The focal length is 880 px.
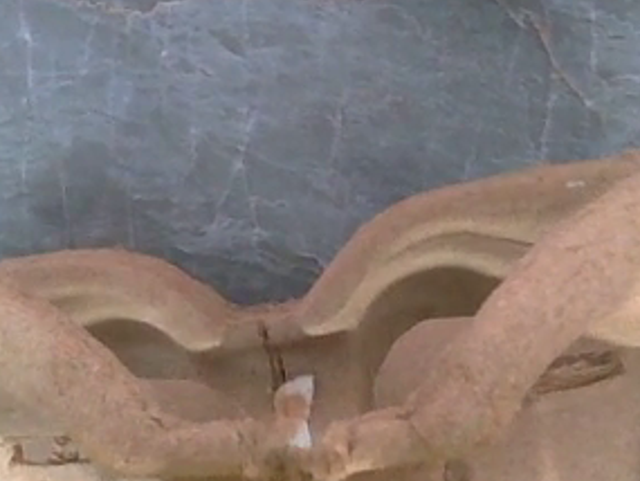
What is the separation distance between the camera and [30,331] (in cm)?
7.7

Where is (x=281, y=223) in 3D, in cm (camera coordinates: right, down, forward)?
(-0.9, -0.4, 22.0)

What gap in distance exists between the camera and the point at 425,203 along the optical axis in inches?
6.32

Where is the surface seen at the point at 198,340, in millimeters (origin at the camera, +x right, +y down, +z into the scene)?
(-22, 18, 160)

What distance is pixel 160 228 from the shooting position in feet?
0.732

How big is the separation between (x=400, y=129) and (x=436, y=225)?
0.210 ft

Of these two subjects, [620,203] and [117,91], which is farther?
[117,91]

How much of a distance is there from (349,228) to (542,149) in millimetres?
51

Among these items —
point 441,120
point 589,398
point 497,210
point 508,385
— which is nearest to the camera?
point 508,385

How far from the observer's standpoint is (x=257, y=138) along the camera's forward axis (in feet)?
0.722

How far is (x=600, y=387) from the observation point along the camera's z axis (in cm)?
12.2

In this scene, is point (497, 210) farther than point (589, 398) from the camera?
Yes

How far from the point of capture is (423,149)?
21.6 cm

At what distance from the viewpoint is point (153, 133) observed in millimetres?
223

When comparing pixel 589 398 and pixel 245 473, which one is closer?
pixel 245 473

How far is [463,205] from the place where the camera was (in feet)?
0.518

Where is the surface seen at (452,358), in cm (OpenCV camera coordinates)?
(1.2, 1.0, 7.6)

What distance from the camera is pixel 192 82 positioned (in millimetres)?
221

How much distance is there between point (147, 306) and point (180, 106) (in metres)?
0.076

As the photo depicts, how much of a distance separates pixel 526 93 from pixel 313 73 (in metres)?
0.052

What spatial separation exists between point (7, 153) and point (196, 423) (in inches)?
6.71

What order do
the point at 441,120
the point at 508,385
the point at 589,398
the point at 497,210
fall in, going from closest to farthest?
the point at 508,385 → the point at 589,398 → the point at 497,210 → the point at 441,120

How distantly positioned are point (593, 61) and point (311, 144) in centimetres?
7.1
